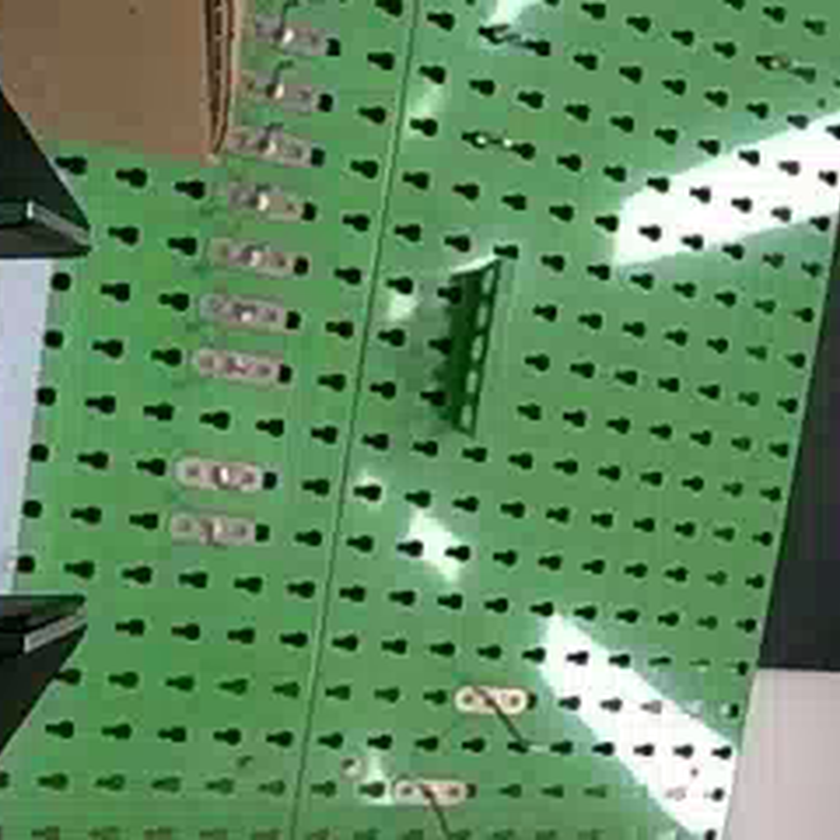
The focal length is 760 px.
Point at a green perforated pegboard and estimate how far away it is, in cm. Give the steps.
Pixel: (519, 435)
Edges: (47, 378), (791, 459)
Size in the image = sqrt((791 - 47)**2 + (459 - 378)**2) = 748 px
Physical size ~ 79.4 cm
Distance = focal length * physical size / size in the image = 760 * 79.4 / 748 = 80.7 cm
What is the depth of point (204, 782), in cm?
74.5
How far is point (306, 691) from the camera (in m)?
0.760
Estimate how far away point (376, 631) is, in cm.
77.1
